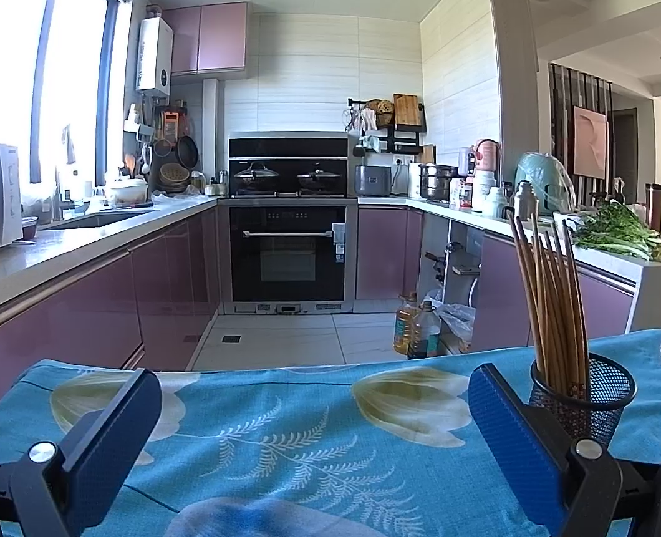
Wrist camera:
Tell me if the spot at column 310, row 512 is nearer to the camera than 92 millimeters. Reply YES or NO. NO.
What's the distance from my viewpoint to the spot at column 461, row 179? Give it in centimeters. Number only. 200.2
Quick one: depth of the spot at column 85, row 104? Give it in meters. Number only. 1.719
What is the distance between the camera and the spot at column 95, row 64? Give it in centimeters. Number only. 173.9
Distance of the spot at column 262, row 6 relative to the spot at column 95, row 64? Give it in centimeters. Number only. 133.3
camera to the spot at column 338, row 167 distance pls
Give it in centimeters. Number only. 267.8
